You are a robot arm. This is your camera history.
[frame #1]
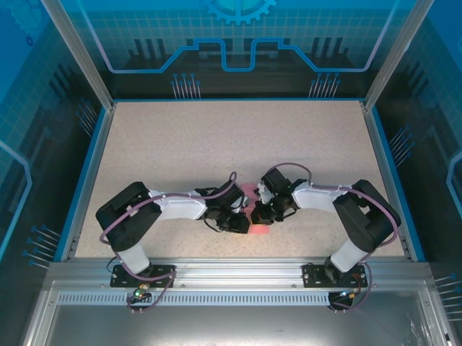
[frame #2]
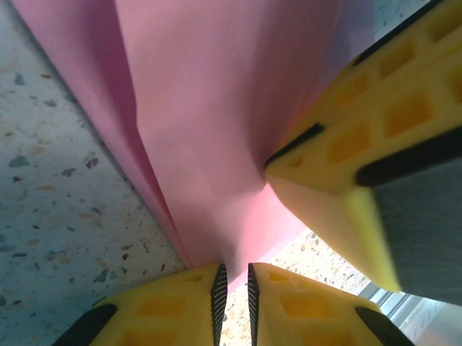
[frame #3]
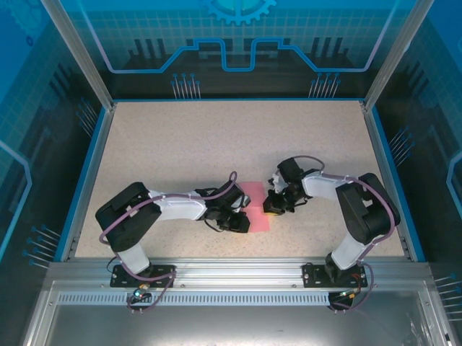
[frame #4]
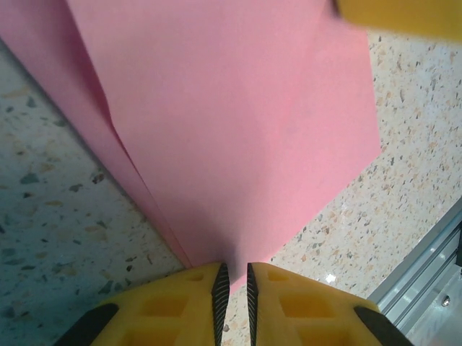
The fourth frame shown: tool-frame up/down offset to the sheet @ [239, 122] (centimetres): up by 5.0
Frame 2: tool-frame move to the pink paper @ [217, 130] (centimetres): left by 0.5, up by 4.9, forward by 0.4
